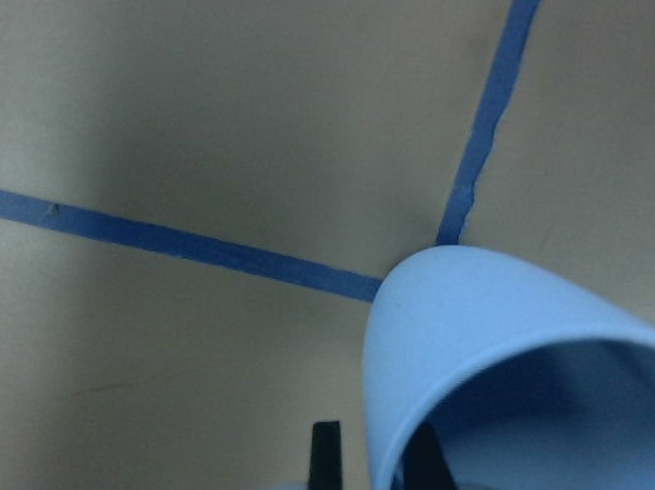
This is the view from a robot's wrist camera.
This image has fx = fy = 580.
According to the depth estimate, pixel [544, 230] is 21.4 centimeters from the camera.
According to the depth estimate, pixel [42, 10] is 18.7 centimeters from the camera.
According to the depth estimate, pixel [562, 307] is 14.4 centimeters from the camera.
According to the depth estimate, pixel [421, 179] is 20.7 centimeters from the camera.
